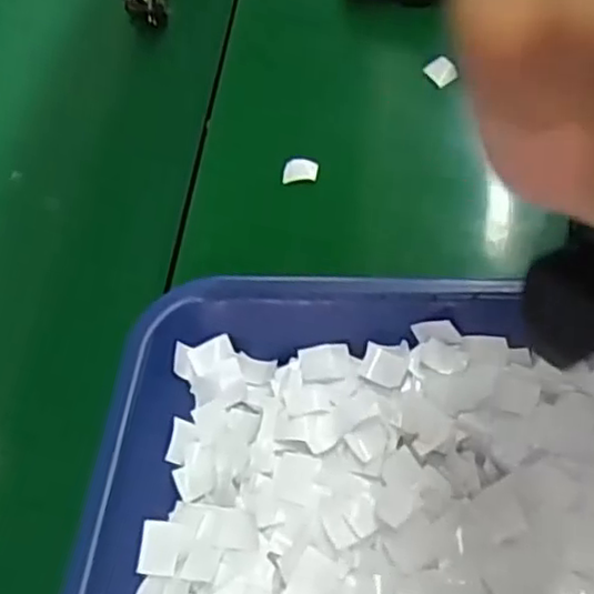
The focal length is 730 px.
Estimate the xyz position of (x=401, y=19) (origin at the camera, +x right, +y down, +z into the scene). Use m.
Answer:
(0.071, -0.188, 0.480)

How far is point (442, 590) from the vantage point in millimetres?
279

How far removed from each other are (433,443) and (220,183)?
302mm

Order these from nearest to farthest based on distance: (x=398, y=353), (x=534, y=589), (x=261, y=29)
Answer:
1. (x=534, y=589)
2. (x=398, y=353)
3. (x=261, y=29)

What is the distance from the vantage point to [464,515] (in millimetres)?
286

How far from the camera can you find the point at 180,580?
0.983 feet

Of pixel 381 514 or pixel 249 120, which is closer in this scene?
pixel 381 514

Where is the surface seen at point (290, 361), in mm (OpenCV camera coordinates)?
(-3, 30, 347)

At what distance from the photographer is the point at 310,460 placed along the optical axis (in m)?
0.32

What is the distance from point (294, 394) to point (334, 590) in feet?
0.27

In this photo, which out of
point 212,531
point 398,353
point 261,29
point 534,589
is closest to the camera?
point 534,589

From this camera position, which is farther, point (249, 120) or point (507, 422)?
point (249, 120)

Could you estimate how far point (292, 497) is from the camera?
1.003ft

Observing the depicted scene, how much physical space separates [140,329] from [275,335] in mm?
62

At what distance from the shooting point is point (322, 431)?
0.32m

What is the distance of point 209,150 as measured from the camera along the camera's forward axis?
532 millimetres

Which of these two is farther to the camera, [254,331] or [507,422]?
[254,331]

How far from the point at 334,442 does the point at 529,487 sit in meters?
0.08

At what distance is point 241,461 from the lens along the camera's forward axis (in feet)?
1.06

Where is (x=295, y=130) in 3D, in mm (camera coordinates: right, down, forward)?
(-1, -121, 521)

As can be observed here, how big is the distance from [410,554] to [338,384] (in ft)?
0.25

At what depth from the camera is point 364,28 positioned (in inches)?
19.04

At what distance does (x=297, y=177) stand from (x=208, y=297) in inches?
4.21
